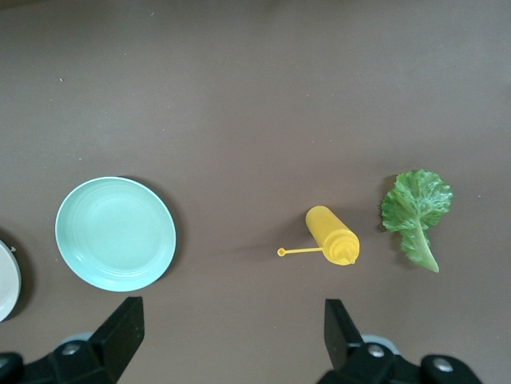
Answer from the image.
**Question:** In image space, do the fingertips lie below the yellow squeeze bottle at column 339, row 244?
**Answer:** yep

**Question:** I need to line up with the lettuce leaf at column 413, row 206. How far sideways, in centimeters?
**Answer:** right by 27 cm

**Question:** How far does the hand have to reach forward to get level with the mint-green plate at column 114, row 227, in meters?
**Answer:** 0.36 m

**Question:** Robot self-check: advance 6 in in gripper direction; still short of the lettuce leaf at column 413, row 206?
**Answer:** yep

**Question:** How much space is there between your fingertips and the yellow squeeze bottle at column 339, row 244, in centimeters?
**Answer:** 25 cm

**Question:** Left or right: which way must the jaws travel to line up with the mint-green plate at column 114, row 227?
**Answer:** left

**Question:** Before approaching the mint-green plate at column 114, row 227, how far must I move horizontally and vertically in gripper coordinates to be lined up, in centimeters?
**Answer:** left by 23 cm, down by 4 cm

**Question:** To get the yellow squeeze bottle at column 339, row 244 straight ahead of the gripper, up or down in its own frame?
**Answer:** down

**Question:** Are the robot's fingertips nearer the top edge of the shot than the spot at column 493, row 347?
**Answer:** yep

